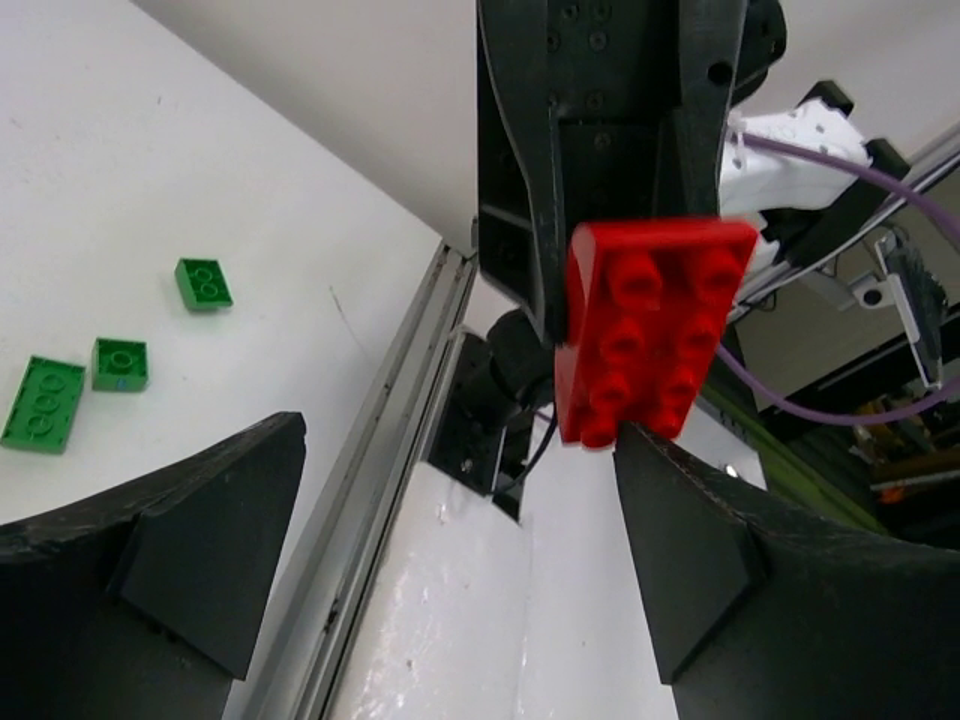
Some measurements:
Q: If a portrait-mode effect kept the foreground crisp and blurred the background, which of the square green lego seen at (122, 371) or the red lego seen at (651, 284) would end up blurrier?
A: the square green lego
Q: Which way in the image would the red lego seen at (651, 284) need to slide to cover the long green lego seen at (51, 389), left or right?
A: left
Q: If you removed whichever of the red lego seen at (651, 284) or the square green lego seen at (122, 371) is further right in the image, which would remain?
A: the square green lego
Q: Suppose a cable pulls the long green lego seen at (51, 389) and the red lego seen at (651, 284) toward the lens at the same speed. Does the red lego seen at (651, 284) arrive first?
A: yes
